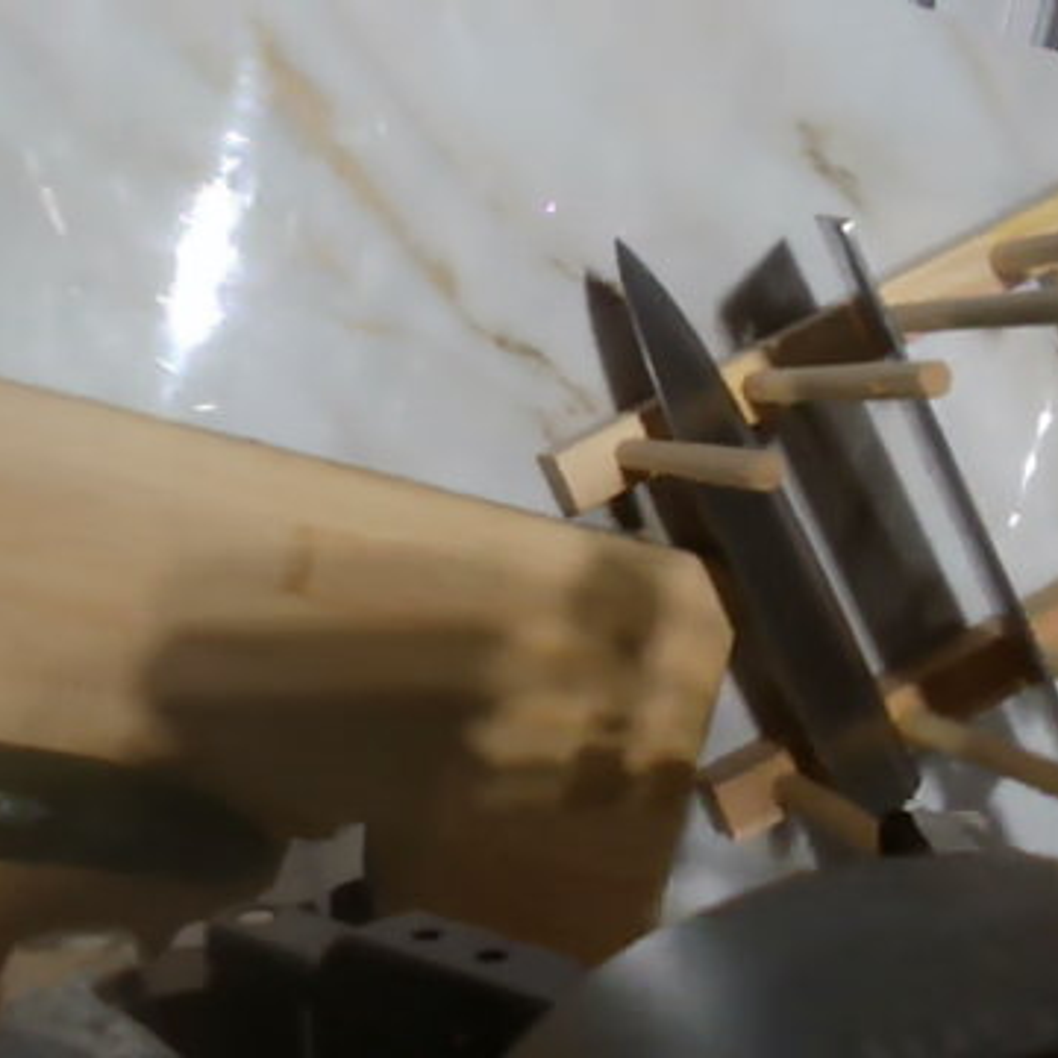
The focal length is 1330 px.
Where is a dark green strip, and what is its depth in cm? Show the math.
Position in the image: (89, 809)
Opposite edges: (97, 869), (108, 761)
Apparent size = sqrt((108 - 97)^2 + (869 - 761)^2) = 109 px
Physical size: about 2.9 cm
Depth = focal length * physical size / apparent size = 1330 * 2.9 / 109 = 35.4 cm
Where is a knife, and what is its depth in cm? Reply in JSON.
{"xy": [753, 545], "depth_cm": 37.6}
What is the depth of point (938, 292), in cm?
39.7
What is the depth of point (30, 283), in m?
0.376
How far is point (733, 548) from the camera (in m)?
0.376
